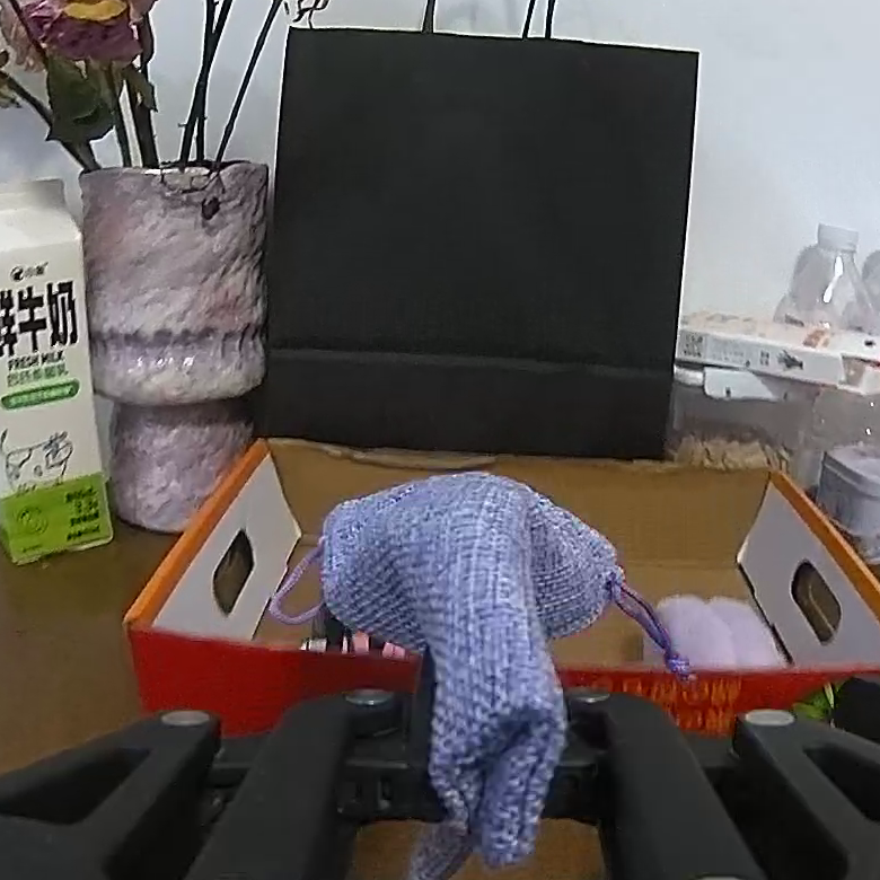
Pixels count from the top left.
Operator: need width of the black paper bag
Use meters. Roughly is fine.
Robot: 0.25
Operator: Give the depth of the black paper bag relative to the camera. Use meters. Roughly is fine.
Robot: 0.49
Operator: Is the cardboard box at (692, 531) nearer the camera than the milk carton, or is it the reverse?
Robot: milk carton
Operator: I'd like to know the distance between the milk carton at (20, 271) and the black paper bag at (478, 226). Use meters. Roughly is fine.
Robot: 0.27
